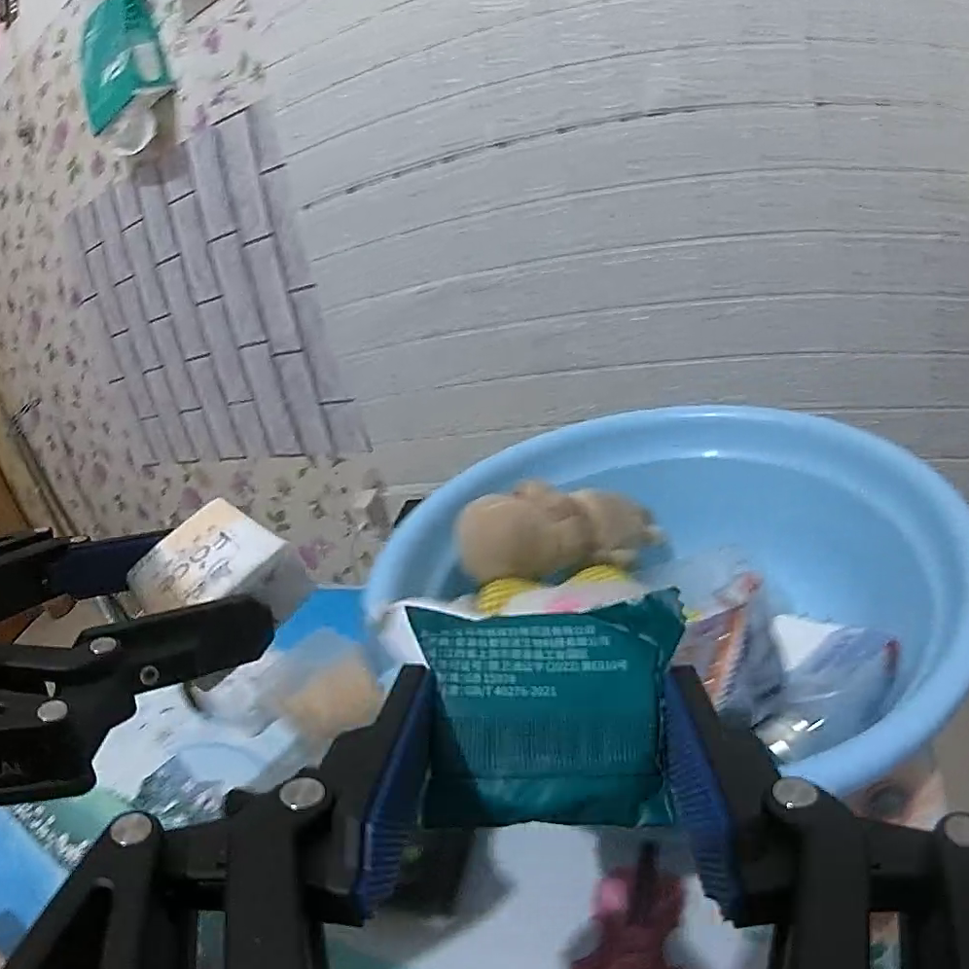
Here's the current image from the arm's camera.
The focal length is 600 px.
Would a depth camera at this viewpoint give the tan plush toy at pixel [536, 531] a greater depth reading than the teal snack packet at pixel [547, 720]?
Yes.

If a sensor reports each object's distance from the lens in meters, which reading would be lower, the tan plush toy or the teal snack packet at pixel [547, 720]?
The teal snack packet.

